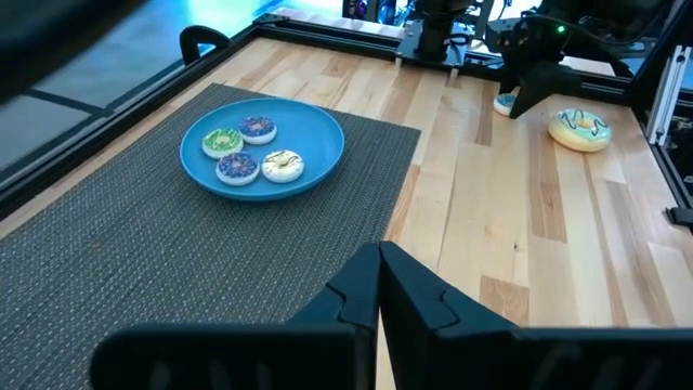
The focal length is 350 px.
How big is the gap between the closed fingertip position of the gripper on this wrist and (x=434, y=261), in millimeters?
263

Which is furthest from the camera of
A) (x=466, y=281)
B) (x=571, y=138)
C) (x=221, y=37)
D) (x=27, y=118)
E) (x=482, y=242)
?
(x=27, y=118)

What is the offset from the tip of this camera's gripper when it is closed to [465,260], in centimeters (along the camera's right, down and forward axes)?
(10.9, 4.5, 25.1)

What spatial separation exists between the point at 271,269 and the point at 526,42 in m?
0.46

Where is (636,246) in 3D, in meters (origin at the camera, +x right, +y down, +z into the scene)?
(0.320, 0.054, 0.387)

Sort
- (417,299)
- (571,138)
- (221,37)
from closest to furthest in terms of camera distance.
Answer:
(417,299) < (571,138) < (221,37)

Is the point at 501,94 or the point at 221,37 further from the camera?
the point at 221,37

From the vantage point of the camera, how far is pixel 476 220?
1.316 ft

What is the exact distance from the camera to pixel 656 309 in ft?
1.09

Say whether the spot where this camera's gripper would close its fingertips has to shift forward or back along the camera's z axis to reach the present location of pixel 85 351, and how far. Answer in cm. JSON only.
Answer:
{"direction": "forward", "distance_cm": 16.5}

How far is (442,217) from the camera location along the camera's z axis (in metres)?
0.40

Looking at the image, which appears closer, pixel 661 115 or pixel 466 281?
pixel 466 281

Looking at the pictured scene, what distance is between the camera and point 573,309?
0.33 metres

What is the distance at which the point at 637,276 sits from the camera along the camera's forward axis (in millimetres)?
358

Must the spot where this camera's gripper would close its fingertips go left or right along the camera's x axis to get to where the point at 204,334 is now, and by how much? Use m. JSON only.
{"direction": "left", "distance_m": 0.025}

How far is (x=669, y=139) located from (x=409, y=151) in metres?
0.45

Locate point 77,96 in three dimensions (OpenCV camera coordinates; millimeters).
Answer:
(-1582, -591, 2020)

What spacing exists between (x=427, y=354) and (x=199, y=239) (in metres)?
0.34

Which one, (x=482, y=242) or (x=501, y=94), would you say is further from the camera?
(x=501, y=94)

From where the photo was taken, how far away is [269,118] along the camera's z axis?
480 millimetres

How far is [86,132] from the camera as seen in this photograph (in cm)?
44.1

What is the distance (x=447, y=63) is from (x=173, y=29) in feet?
9.37

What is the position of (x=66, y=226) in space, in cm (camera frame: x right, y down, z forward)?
(-29.1, 2.9, 35.8)

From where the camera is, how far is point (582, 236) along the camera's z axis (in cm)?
39.3

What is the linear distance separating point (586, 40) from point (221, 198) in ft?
1.69

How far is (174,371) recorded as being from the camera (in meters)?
0.04

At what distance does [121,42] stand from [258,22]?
245.6 cm
